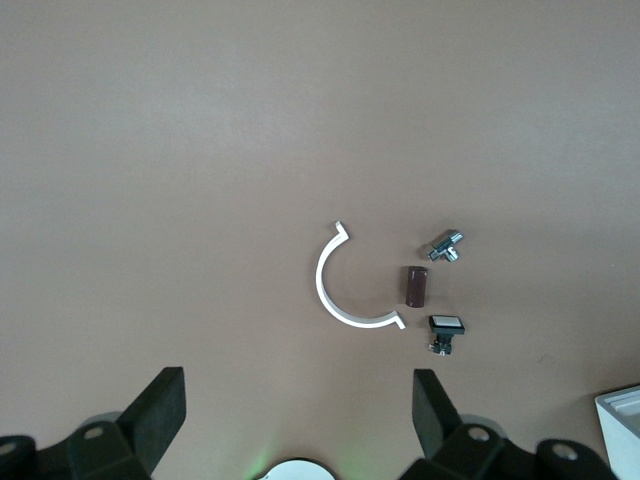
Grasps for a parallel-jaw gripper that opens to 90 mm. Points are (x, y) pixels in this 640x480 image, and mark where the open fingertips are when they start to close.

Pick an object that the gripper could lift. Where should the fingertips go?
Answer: [[422, 335], [472, 330]]

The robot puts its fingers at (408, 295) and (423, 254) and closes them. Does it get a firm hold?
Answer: No

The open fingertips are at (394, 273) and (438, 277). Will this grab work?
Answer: Yes

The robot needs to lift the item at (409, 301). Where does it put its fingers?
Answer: [[400, 284], [429, 286]]

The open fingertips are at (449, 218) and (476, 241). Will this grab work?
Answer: No

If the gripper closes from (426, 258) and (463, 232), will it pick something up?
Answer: Yes

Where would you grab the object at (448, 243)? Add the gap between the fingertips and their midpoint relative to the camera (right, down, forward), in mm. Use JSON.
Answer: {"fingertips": [[435, 234], [458, 261]], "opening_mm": 57, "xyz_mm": [195, 6, 610]}

